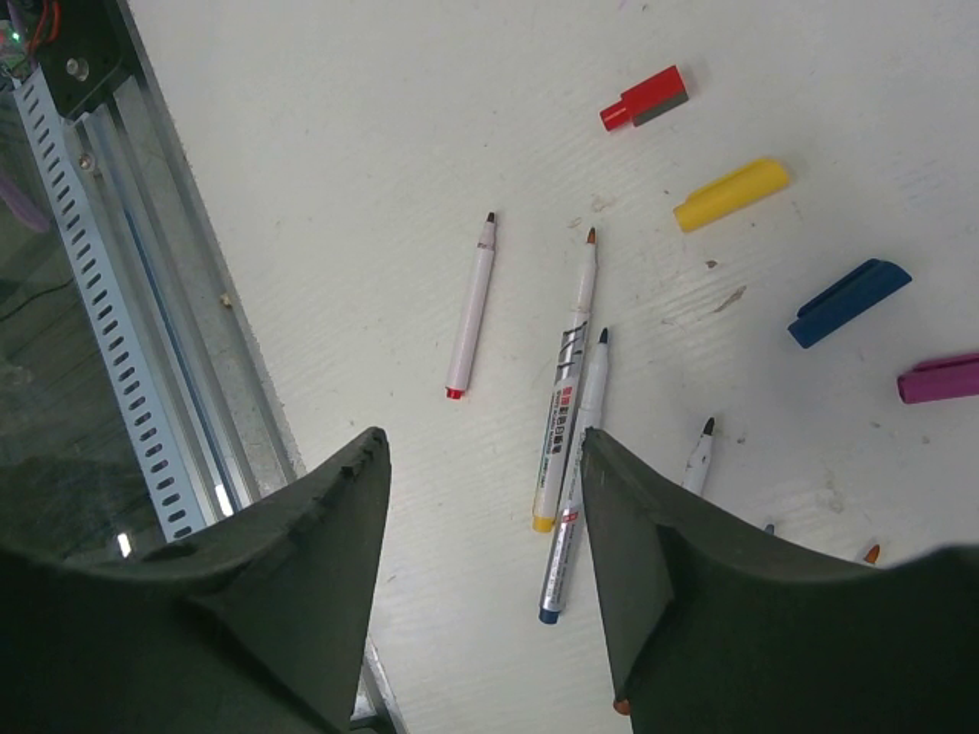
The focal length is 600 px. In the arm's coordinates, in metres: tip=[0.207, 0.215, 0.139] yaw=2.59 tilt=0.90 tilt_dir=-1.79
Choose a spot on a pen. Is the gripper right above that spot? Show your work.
Pen: at (566, 542)
Where the gripper would land: (593, 400)
Offset right in the picture ~ -0.013 m
Offset up in the picture ~ -0.065 m
Picture right, in the arm's axes = (cos(yaw), sin(yaw)) = (cos(2.59), sin(2.59)) = (-0.852, 0.524)
Picture up, in the arm's axes = (-sin(yaw), cos(yaw)) = (-0.524, -0.852)
Move = offset right * picture right + offset up * picture up = -0.013 * (-0.852, 0.524) + (-0.065) * (-0.524, -0.852) = (0.045, 0.049) m
Target = tip + move = (0.207, 0.215) + (0.045, 0.049) = (0.252, 0.264) m
Length of the move = sqrt(0.045**2 + 0.049**2) = 0.067 m
Lined up (within 0.02 m)? 0.067 >= 0.02, so no
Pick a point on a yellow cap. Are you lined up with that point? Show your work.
Yellow cap: at (762, 176)
Where the gripper would land: (593, 400)
Offset right in the picture ~ 0.065 m
Offset up in the picture ~ 0.087 m
Picture right, in the arm's axes = (cos(yaw), sin(yaw)) = (cos(2.59), sin(2.59)) = (-0.852, 0.524)
Picture up, in the arm's axes = (-sin(yaw), cos(yaw)) = (-0.524, -0.852)
Move = offset right * picture right + offset up * picture up = 0.065 * (-0.852, 0.524) + 0.087 * (-0.524, -0.852) = (-0.101, -0.040) m
Target = tip + move = (0.207, 0.215) + (-0.101, -0.040) = (0.106, 0.175) m
Length of the move = sqrt((-0.101)**2 + (-0.040)**2) = 0.109 m
Lined up (within 0.02 m)? 0.109 >= 0.02, so no
